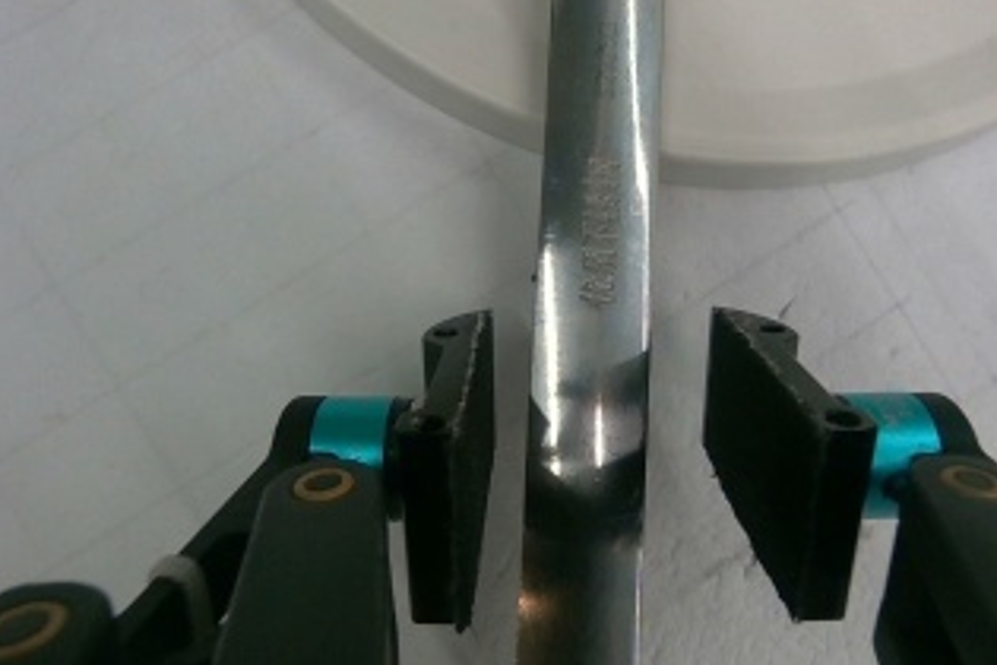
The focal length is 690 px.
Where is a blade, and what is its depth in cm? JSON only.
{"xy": [599, 182], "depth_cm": 10.0}
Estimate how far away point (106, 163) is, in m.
0.11
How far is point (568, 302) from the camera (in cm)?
8.7
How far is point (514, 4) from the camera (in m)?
0.10
